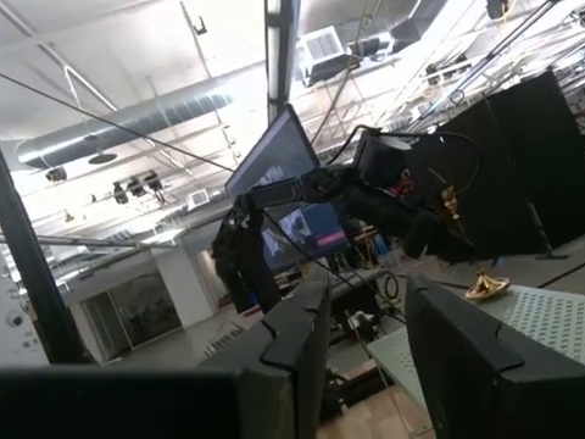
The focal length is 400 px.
In camera coordinates, point (x=48, y=107) has a depth of 308 cm.
Between the gold candlestick at (x=467, y=245) and point (x=140, y=242), the one more in the foreground is the gold candlestick at (x=467, y=245).
Measured from the camera, point (x=74, y=381) is 4 cm away.
Out of point (x=542, y=139) and point (x=557, y=21), the one further from the camera is point (x=557, y=21).
Point (x=512, y=232) is at a depth of 396 cm.
Seen from the camera, point (x=497, y=215) lies at a depth of 406 cm.
